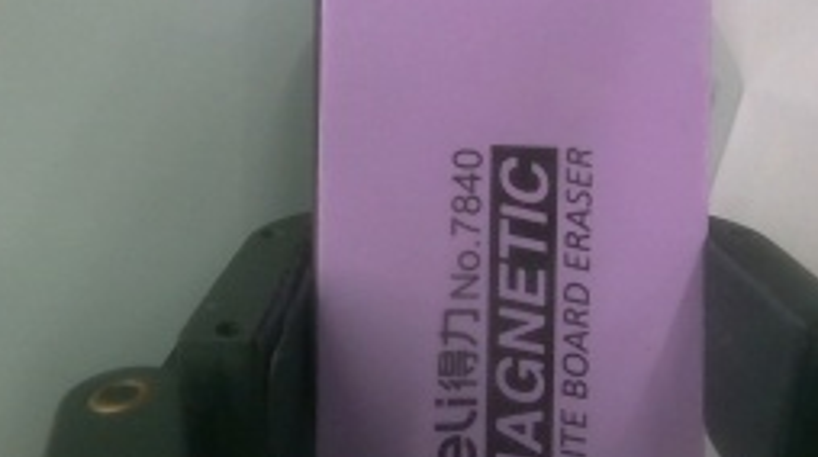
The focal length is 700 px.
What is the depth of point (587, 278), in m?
0.080
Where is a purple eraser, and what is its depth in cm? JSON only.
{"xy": [520, 11], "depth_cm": 8.1}
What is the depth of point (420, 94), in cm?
8.0
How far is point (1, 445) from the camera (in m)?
0.104
